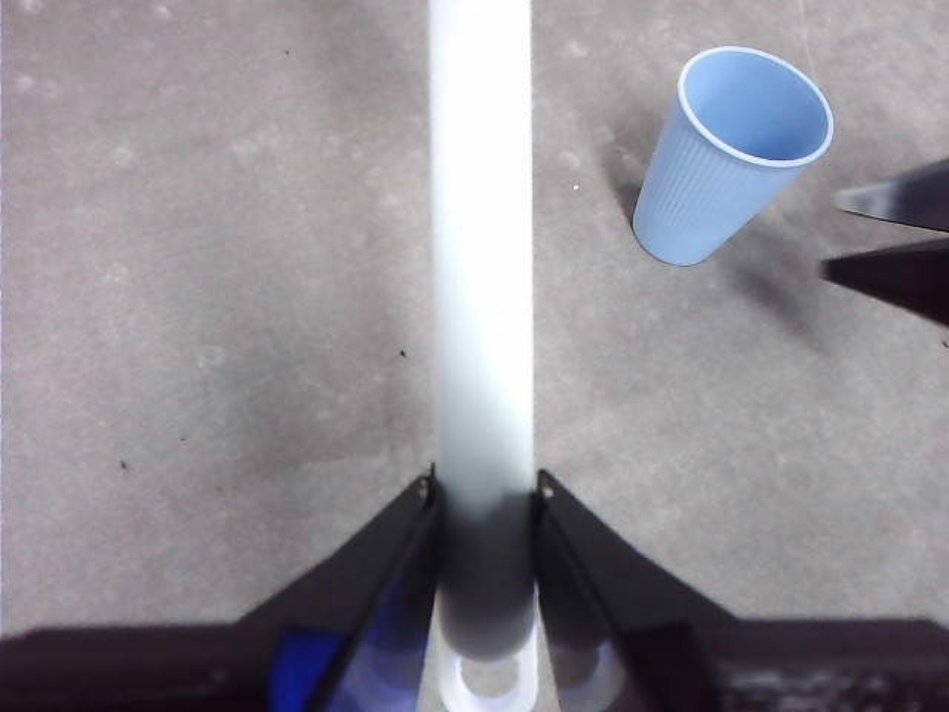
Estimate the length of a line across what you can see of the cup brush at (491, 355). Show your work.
Actual size ≈ 1.7 cm
Endpoints: (433, 356), (533, 355)
Size in pixels = √((533 - 433)² + (356 - 355)²) = 100 px
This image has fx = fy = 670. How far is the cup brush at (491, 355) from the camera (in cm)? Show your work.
Distance from the camera = focal length × actual size / size in pixels = 670 × 1.7 / 100 = 11.4 cm
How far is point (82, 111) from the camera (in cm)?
42.1
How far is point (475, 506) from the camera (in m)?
0.12
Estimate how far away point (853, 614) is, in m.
0.35
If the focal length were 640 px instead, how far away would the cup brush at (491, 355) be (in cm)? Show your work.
Distance from the camera = focal length × actual size / size in pixels = 640 × 1.7 / 100 = 10.9 cm
